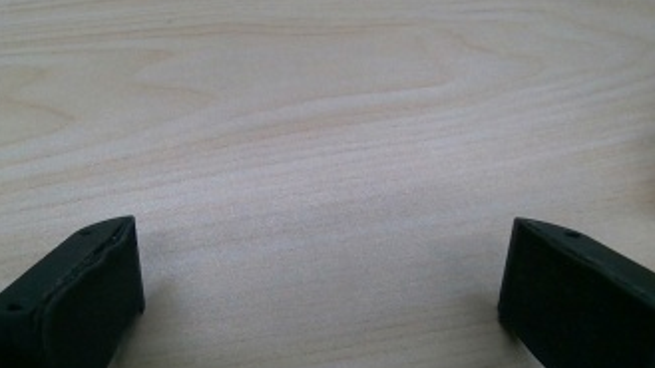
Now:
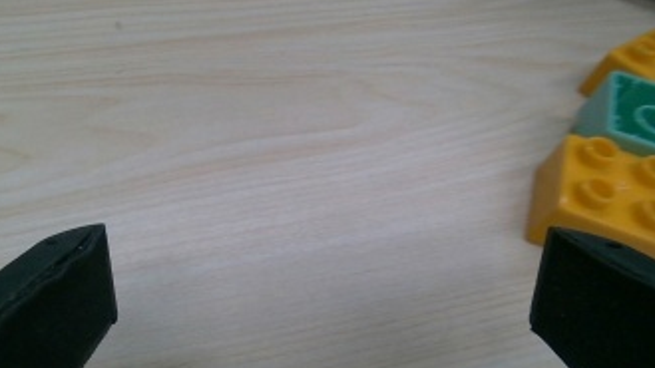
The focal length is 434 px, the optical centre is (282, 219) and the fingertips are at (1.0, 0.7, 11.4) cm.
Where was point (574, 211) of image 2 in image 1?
out of view
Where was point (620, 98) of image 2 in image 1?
out of view
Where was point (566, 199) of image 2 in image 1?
out of view
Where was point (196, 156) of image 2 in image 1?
[259, 117]
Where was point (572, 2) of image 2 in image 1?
out of view
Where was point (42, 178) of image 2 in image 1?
[88, 141]
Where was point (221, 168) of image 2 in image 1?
[289, 131]
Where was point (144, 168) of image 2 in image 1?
[200, 130]
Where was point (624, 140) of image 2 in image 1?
out of view
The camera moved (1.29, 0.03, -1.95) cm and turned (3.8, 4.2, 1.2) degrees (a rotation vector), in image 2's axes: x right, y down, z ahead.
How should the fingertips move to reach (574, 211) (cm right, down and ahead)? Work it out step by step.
In image 1: out of view, so can't triangulate
Estimated depth ≈ 12.0 cm
Right of the camera = (x - centre x) * depth / focal length = (574 - 282) * 12.0 / 434 = 8.1 cm
Down from the camera = (y - centre y) * depth / focal length = (211 - 219) * 12.0 / 434 = -0.2 cm
Offset = (right, down, depth) - fingertips = (8.1, -0.2, 12.0) - (1.0, 0.7, 11.4) = (7.1, -0.9, 0.6) cm
Between the fingers? no
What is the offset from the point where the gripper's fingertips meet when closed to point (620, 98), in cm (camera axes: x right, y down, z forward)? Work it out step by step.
In image 1: out of view, so can't triangulate
Estimated depth ≈ 14.7 cm
Right of the camera ≈ 11.6 cm
Down from the camera ≈ -4.1 cm
Offset = (right, down, depth) - fingertips = (11.6, -4.1, 14.7) - (1.0, 0.7, 11.4) = (10.6, -4.8, 3.3) cm
Between the fingers? no
